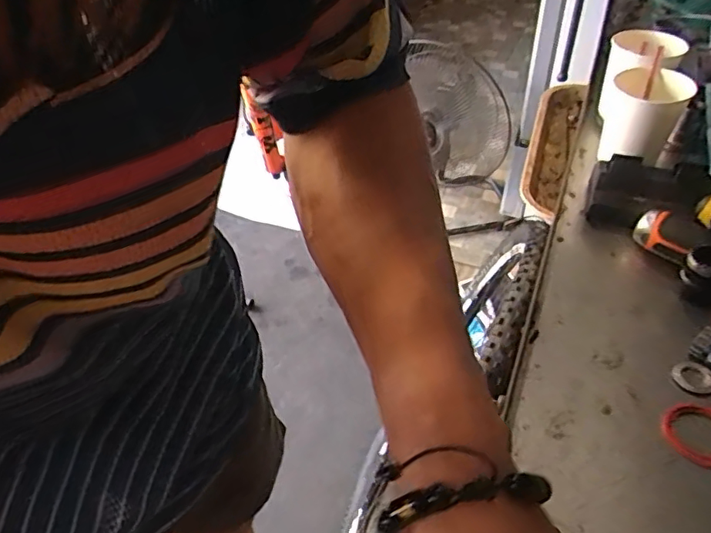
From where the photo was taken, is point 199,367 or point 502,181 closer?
point 199,367

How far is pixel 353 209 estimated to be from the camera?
0.882 feet

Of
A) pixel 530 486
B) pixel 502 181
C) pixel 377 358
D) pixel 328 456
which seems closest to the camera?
pixel 530 486

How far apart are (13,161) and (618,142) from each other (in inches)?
20.88

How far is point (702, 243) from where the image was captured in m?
0.469

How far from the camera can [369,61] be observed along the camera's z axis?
0.905 feet

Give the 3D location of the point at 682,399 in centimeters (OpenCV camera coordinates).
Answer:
(22.8, 9.3, 40.0)

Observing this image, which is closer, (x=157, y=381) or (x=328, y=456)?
(x=157, y=381)

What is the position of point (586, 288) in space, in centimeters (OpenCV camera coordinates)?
(19.9, 1.9, 48.8)

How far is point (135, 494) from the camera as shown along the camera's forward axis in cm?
36.6

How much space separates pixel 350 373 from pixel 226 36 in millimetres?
1223

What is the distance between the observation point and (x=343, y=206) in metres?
0.275

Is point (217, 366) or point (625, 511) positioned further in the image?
point (217, 366)

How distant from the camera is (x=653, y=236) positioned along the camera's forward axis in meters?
0.484

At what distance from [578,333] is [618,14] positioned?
61.8 centimetres

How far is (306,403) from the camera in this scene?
1415 millimetres

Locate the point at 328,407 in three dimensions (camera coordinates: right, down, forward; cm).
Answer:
(-7.1, 36.1, 139.1)

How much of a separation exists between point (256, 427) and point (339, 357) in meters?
0.940

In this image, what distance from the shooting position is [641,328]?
444mm

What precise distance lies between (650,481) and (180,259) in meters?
0.319

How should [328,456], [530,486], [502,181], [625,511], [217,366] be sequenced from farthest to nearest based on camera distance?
1. [502,181]
2. [328,456]
3. [217,366]
4. [625,511]
5. [530,486]

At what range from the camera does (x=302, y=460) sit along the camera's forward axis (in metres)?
1.324

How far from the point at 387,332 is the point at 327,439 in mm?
1185
